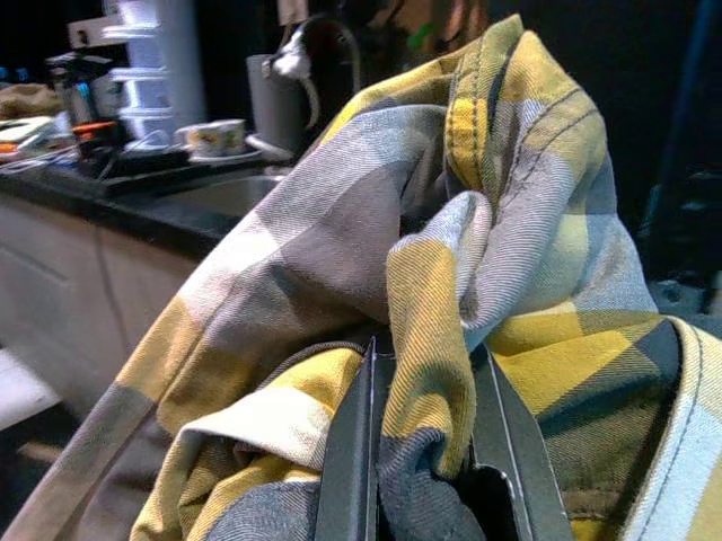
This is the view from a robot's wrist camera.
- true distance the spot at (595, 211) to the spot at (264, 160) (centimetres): 90
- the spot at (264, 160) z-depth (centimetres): 94
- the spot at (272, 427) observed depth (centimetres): 9
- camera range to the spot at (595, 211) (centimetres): 10
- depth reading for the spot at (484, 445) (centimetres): 7
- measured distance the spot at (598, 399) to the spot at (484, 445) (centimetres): 4
